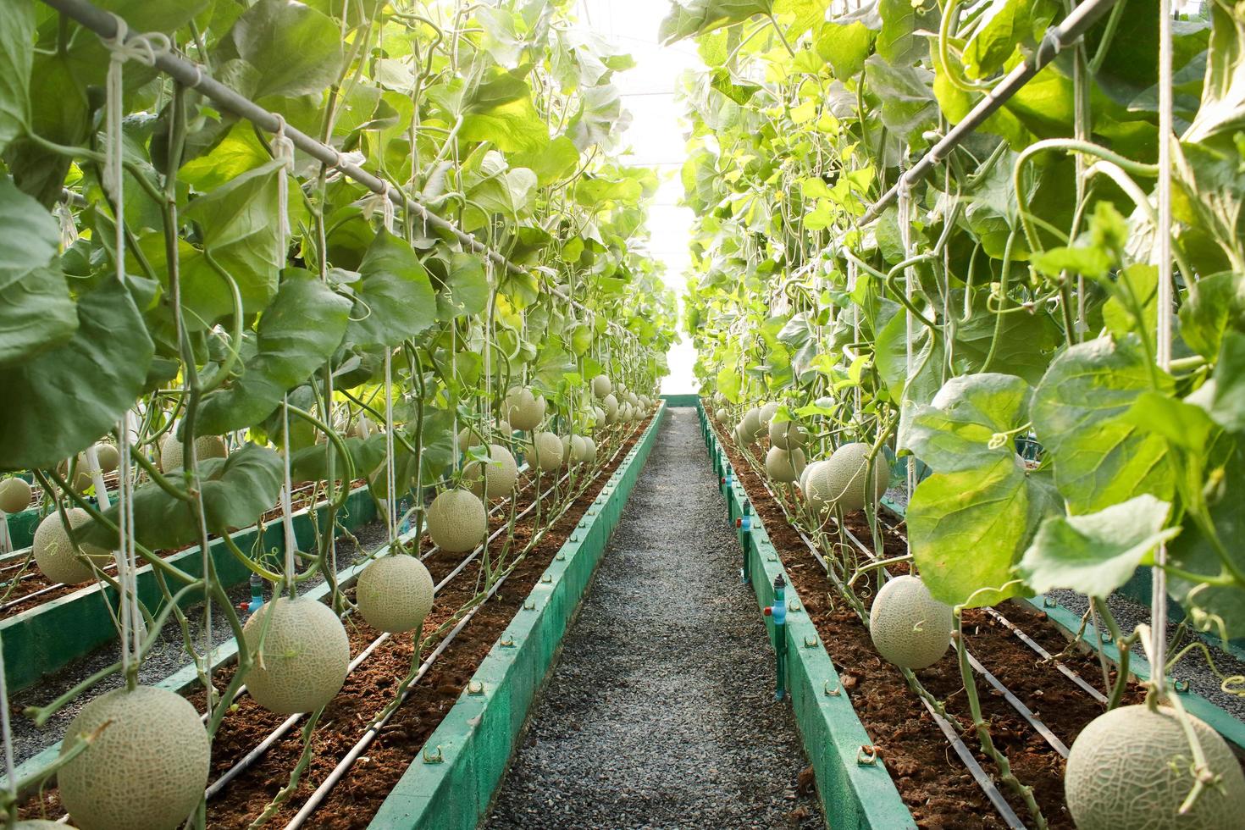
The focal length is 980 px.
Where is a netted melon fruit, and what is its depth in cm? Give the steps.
Location: (296, 655)
Edges: (293, 713), (299, 597)
Span in the image = sqrt((299 - 293)^2 + (713 - 597)^2) = 116 px
Real span ≈ 14.3 cm
Depth = focal length * real span / span in the image = 980 * 14.3 / 116 = 120.8 cm
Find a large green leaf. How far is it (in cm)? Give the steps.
Location: (220, 501)
Edges: (89, 541), (280, 472)
Span in the image = sqrt((280 - 89)^2 + (541 - 472)^2) = 203 px
Real span ≈ 23.7 cm
Depth = focal length * real span / span in the image = 980 * 23.7 / 203 = 114.4 cm
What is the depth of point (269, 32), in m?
1.152
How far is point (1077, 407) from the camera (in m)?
0.772
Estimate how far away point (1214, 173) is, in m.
0.766
